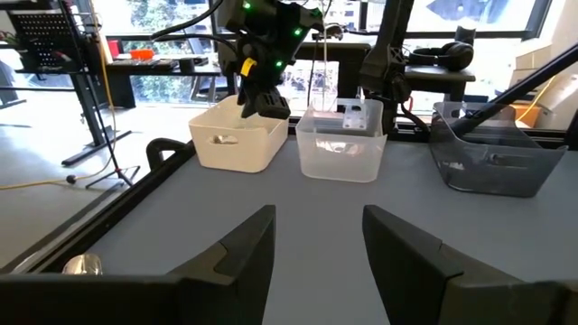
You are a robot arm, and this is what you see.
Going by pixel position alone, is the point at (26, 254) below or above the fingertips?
Below.

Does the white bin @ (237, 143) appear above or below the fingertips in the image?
Above.

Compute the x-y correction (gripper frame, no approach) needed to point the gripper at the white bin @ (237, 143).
Left by 9.8cm, down by 7.2cm.

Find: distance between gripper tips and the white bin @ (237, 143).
Approximately 37.8cm.

